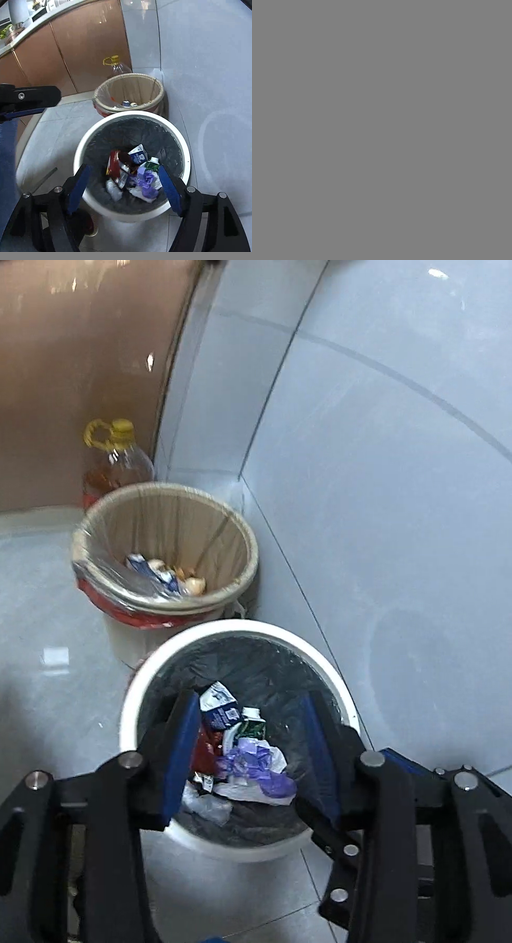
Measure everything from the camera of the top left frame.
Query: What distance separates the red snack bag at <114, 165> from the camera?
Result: Roughly 320 millimetres.
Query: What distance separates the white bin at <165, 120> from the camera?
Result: Roughly 269 millimetres.
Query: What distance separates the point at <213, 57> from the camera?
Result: Roughly 112 millimetres.
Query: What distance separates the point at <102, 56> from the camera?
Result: Roughly 651 millimetres.
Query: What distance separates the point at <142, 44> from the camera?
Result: Roughly 442 millimetres.
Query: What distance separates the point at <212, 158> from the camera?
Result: Roughly 147 millimetres.
